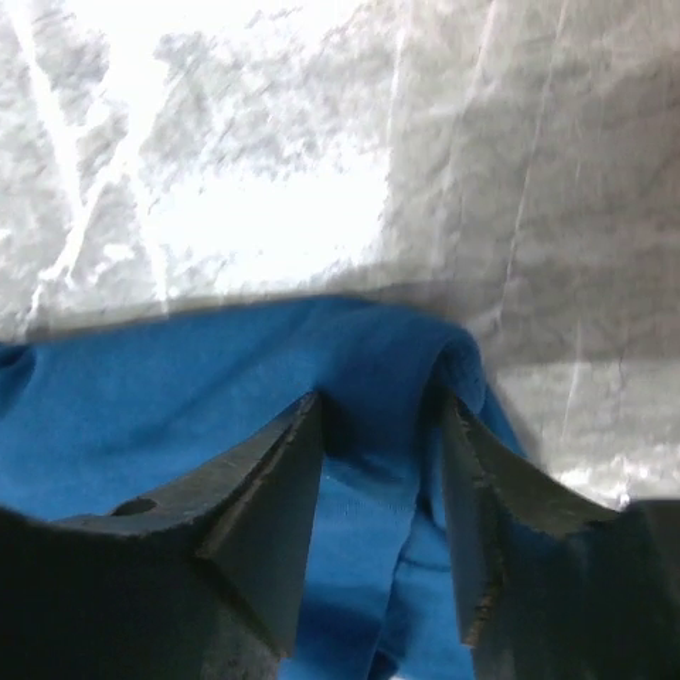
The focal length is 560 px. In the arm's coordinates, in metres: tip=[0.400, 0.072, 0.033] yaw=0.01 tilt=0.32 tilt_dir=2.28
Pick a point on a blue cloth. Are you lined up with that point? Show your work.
Blue cloth: pixel (58, 428)
Going straight down, the gripper lands at: (379, 406)
Offset right in the picture ≈ -0.102 m
Offset up in the picture ≈ -0.021 m
Picture right, in the arm's axes = (cos(yaw), sin(yaw)) = (cos(0.01), sin(0.01)) = (1.000, 0.010)
Picture up, in the arm's axes = (-sin(yaw), cos(yaw)) = (-0.010, 1.000)
Move = offset right × picture right + offset up × picture up = -0.102 × (1.000, 0.010) + (-0.021) × (-0.010, 1.000) = (-0.102, -0.022) m
Target = tip + move = (0.400, 0.072) + (-0.102, -0.022) = (0.298, 0.050) m
Distance to move = √((-0.102)² + (-0.022)²) = 0.104 m
Lined up (within 0.02 m)? 0.104 ≥ 0.02, so no
